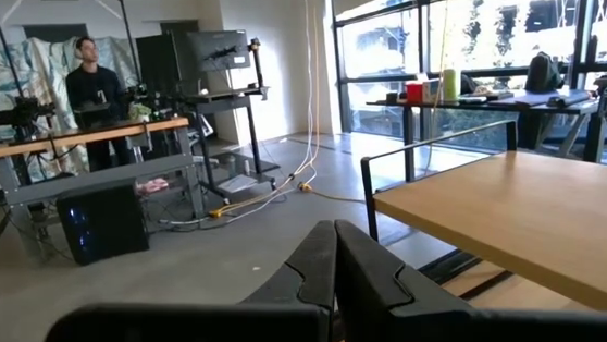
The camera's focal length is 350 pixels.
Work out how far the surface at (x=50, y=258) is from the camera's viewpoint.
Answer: Around 2509 mm
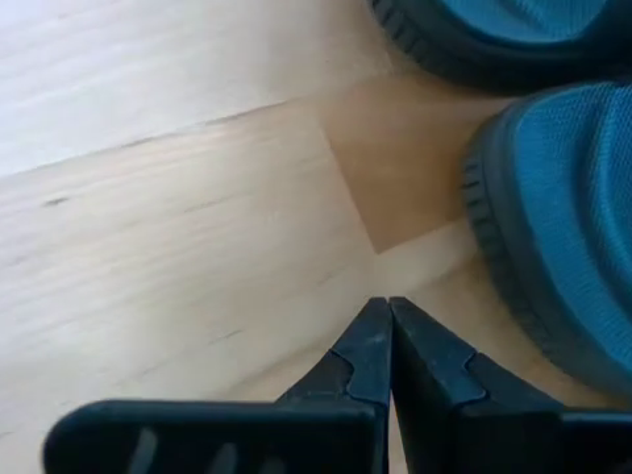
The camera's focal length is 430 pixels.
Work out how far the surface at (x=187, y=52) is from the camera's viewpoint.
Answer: Around 111 mm
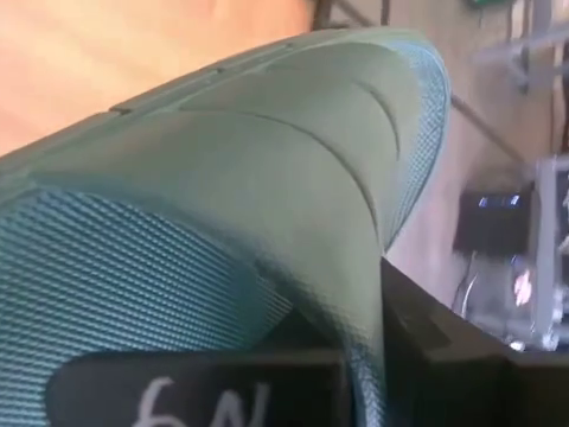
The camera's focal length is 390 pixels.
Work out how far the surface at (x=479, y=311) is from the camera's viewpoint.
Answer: Around 2826 mm
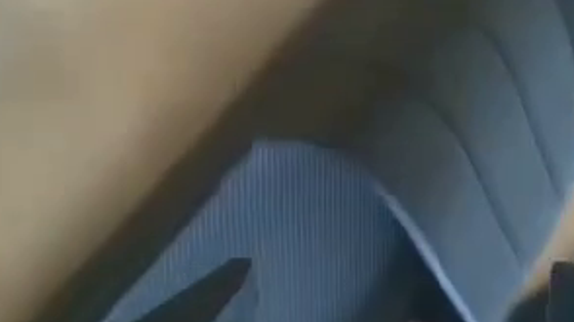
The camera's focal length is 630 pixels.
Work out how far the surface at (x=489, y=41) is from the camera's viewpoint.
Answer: Around 160 mm
